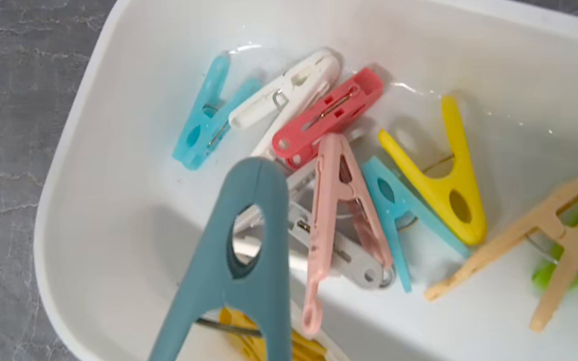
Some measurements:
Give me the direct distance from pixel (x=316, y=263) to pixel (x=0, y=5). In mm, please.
That's roughly 285 mm.
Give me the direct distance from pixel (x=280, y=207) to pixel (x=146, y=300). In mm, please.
That's roughly 137 mm.
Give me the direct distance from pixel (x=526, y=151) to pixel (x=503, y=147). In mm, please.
That's roughly 9 mm.
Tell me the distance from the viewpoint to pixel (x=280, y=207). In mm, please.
90 mm.
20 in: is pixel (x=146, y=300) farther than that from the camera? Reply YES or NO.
NO
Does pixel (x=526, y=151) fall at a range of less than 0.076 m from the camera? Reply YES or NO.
NO
